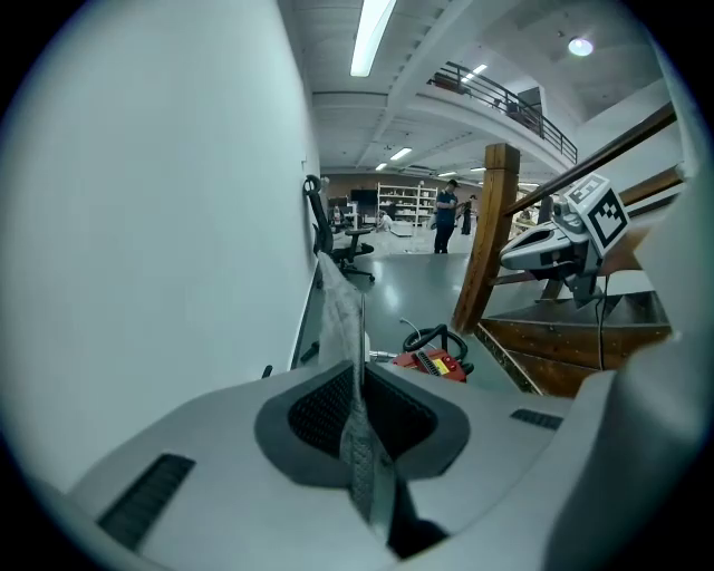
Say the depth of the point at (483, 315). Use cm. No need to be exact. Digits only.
123
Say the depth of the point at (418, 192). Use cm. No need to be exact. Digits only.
495
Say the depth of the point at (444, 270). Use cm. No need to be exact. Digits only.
236
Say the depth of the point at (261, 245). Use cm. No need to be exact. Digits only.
64
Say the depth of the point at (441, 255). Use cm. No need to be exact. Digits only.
299
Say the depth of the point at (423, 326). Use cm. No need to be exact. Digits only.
132
